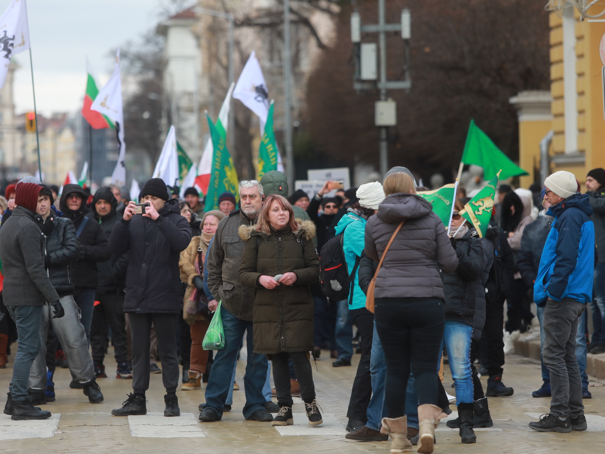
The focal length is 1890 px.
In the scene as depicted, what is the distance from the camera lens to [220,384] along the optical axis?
1579 cm

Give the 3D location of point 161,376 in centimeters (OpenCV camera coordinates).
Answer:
(-157, 167, 2120)

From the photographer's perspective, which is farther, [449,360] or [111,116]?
[111,116]

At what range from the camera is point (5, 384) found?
2016 centimetres

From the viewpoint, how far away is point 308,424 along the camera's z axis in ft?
50.0

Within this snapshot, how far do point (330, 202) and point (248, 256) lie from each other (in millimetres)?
9442

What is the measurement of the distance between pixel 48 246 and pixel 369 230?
4.89 m

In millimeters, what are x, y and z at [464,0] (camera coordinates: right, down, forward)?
(4770, -6668, 55924)

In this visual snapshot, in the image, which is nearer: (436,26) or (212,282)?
(212,282)

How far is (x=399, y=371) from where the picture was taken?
12752mm

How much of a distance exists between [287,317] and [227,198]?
841 cm

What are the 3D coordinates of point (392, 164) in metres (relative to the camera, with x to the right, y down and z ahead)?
(3.38, -2.36, 71.51)

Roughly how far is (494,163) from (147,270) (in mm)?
5197

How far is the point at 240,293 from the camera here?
15537 millimetres

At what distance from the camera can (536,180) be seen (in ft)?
144

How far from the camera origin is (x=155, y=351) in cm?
2243

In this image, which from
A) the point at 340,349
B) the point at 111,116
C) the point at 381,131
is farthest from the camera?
the point at 381,131

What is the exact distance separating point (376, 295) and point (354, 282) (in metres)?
1.72

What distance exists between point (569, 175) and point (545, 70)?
38.9 meters

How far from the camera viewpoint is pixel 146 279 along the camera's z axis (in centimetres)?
1597

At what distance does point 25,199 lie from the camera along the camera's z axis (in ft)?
53.2

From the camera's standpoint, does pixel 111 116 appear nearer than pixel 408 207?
No

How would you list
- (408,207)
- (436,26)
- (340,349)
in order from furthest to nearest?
(436,26) > (340,349) > (408,207)
